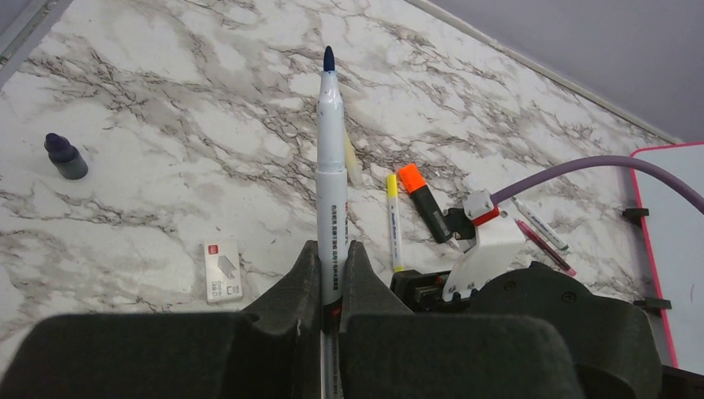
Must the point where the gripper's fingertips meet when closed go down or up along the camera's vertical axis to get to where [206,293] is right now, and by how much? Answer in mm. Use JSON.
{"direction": "down", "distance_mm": 63}

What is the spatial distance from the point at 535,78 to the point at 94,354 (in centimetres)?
76.7

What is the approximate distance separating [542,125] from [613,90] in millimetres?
250

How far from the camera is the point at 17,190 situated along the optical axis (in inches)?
11.86

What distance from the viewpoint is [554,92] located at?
0.67 meters

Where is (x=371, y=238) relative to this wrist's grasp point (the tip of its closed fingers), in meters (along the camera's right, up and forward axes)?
(0.026, -0.021, 0.266)

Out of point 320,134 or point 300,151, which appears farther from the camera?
point 300,151

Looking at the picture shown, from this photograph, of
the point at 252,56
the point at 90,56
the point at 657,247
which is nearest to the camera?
the point at 90,56

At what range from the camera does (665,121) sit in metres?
0.78

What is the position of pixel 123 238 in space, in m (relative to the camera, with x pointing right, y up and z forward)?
(-0.207, -0.032, 0.319)

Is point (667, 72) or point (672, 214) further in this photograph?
point (667, 72)

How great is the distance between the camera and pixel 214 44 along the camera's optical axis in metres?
0.42

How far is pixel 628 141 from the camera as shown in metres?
0.71

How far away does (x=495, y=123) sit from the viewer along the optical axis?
0.57 metres

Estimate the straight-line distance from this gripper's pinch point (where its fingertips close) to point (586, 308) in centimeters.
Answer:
11.2

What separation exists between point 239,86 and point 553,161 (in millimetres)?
501

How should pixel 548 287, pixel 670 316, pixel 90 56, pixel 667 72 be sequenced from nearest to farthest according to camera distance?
pixel 548 287, pixel 90 56, pixel 670 316, pixel 667 72

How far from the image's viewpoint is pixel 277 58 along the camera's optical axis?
0.45 m

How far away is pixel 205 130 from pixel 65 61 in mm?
145

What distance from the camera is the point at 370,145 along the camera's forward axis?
461mm

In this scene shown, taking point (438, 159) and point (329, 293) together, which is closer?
point (329, 293)

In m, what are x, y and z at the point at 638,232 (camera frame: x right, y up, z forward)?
(0.492, -0.050, 0.617)

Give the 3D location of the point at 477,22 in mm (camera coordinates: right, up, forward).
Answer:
(224, 330, 653)

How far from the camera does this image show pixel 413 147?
0.49 m

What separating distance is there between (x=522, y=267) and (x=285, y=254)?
1.062 feet

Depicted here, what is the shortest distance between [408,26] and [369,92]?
0.564 feet

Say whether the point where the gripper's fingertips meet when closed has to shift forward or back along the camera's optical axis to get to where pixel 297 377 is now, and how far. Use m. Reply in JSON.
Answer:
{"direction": "back", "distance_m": 0.093}
